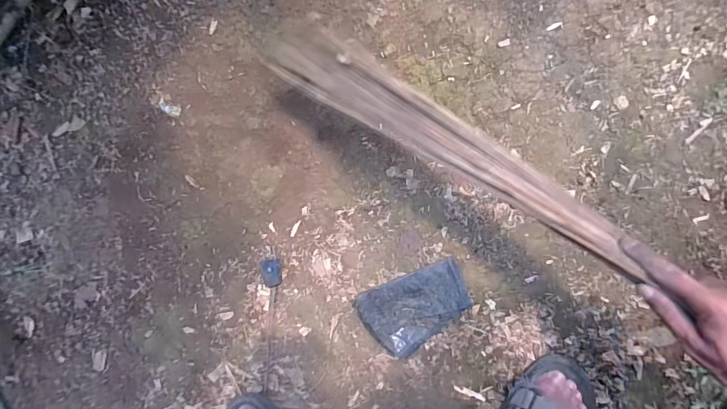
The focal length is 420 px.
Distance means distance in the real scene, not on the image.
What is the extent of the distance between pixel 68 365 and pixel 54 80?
1.443 ft

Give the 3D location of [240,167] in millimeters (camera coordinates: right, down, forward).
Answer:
(-178, -54, 632)

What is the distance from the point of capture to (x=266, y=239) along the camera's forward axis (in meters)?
0.635

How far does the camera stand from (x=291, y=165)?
0.625 m

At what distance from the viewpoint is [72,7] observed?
63.5 centimetres

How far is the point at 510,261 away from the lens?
58.3 cm

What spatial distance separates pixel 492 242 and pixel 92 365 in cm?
64.7

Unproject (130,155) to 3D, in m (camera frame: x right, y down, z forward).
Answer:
(-0.347, -0.074, 0.656)

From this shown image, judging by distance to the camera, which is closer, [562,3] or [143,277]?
[562,3]

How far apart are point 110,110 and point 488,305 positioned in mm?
626

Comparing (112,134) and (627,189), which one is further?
(112,134)

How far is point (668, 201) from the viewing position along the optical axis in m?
0.545

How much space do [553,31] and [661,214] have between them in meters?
0.283

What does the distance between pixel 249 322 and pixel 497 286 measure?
368 millimetres

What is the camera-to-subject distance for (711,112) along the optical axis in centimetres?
53.4

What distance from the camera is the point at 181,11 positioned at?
620 mm

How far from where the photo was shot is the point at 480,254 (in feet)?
1.927

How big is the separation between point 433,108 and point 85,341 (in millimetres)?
643

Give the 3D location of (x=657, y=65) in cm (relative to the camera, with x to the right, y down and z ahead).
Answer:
(38.4, -18.1, 53.4)

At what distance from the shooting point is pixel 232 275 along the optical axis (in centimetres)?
64.7
